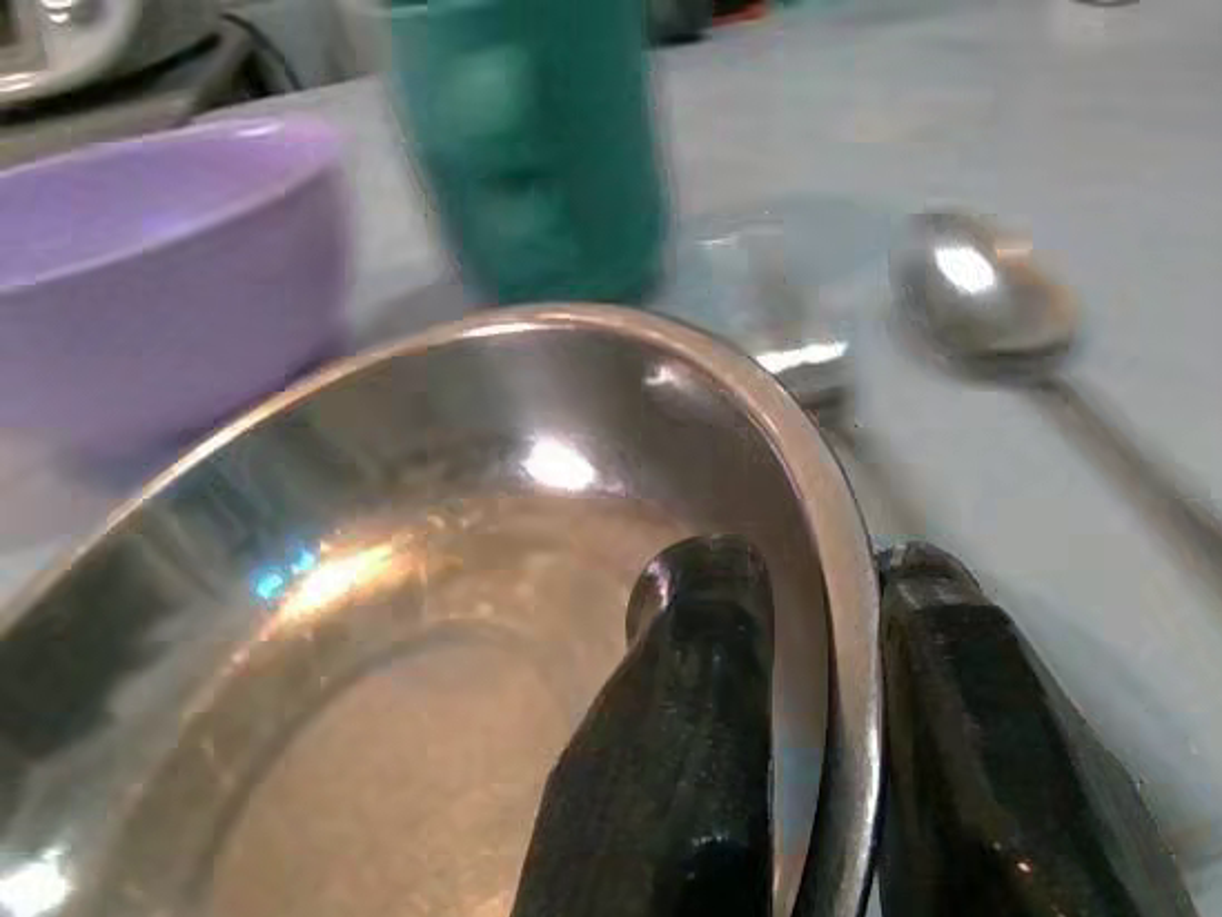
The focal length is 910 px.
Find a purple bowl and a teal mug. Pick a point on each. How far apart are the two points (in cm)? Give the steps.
Purple bowl: at (170, 281), depth ≈ 21.1 cm
Teal mug: at (537, 143), depth ≈ 22.6 cm
Gap across the image ≈ 9.1 cm
Depth gap = 22.6 − 21.1 = 1.5 cm
Straight-line distance = √(gap across the image² + depth gap²) = √(9.1² + 1.5²) = 9.2 cm
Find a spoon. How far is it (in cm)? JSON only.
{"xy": [1004, 314], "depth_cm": 22.1}
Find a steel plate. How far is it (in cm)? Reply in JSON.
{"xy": [424, 735], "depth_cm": 15.0}
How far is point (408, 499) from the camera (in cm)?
17.8
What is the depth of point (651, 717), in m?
0.068
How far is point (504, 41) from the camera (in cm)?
21.5
